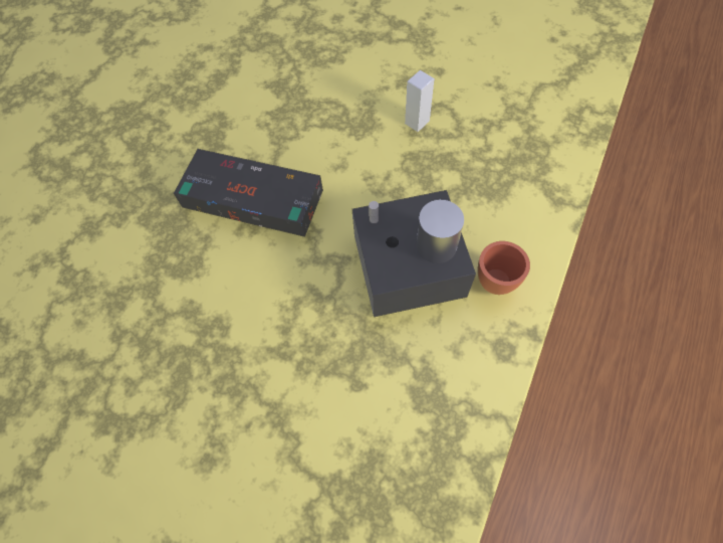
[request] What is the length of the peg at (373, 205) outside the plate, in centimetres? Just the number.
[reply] 2.6
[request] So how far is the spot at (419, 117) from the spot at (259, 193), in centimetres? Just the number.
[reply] 21.0
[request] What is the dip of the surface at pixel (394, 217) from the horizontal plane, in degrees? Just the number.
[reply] 0
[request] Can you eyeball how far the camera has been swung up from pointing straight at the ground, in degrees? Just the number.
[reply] 26
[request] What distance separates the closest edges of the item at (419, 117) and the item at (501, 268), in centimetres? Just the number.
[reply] 19.2
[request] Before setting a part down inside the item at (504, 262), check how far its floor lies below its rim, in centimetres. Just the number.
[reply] 4.0
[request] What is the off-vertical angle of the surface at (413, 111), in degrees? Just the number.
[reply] 0
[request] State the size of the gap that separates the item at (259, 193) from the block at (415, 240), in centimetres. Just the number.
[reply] 5.3
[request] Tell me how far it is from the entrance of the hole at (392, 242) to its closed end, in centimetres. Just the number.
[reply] 1.3
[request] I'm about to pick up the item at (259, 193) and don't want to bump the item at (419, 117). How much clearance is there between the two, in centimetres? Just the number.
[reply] 13.9
